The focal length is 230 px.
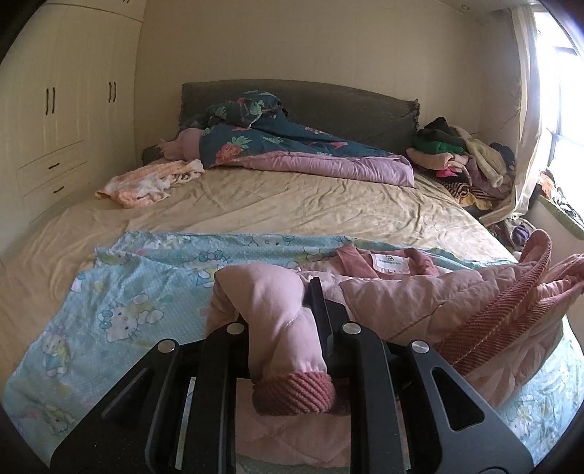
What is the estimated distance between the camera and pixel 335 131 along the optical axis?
1.705 m

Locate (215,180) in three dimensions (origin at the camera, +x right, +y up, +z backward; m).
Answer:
(-0.345, 0.237, -0.968)

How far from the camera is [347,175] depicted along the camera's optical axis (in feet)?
3.658

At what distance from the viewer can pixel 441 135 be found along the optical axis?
1347 mm

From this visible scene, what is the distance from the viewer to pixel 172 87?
5.570 feet

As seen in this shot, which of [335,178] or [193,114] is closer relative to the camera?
[335,178]

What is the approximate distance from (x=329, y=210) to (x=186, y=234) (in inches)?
17.92

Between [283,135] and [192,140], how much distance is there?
1.829ft

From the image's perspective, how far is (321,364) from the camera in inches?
2.53

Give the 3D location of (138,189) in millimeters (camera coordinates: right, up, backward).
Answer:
(-584, 165, -704)

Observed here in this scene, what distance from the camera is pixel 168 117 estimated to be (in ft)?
6.073

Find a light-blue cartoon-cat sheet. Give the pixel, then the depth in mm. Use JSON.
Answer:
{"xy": [146, 291], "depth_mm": 347}

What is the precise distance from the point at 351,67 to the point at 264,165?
1.460 m

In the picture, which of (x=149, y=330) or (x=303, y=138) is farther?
(x=303, y=138)

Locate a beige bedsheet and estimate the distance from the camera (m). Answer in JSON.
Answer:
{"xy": [292, 196], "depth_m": 0.833}

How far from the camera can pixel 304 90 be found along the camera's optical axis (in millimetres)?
1627

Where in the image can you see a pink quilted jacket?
(419, 303)

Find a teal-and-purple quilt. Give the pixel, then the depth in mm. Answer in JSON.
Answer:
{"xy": [292, 146], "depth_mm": 1130}

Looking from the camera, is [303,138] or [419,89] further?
[419,89]

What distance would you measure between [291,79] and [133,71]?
1.790m

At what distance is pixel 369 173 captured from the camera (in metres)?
1.117

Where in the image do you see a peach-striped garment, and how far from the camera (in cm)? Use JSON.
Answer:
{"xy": [146, 182], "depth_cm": 76.5}
